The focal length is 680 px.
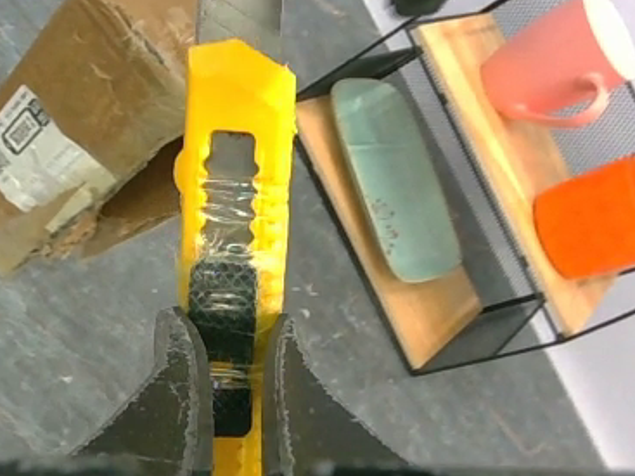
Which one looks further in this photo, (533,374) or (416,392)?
(533,374)

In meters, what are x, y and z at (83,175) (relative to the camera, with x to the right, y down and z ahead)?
(-0.114, -0.030, 0.322)

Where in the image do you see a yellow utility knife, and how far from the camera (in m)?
[234,196], 0.137 m

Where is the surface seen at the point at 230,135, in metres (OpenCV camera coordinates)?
(-0.018, -0.021, 0.135)

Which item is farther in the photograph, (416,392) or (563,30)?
(416,392)

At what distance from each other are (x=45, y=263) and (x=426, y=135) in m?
0.532

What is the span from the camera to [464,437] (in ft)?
2.332

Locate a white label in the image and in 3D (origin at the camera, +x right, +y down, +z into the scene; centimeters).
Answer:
(35, 144), at (-13.7, -4.6, 31.7)

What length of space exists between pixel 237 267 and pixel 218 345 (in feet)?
0.078

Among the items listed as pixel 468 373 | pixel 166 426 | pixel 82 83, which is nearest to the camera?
pixel 166 426

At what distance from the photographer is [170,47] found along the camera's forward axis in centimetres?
26.6

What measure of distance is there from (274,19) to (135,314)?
1.249 ft

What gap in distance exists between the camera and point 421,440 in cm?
66.0

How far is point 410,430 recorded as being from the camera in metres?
0.655

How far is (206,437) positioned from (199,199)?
2.51 inches

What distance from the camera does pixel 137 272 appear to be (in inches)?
19.44

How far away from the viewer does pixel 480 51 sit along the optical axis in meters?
0.631

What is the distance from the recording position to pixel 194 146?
13.6 centimetres

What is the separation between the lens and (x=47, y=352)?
426 millimetres
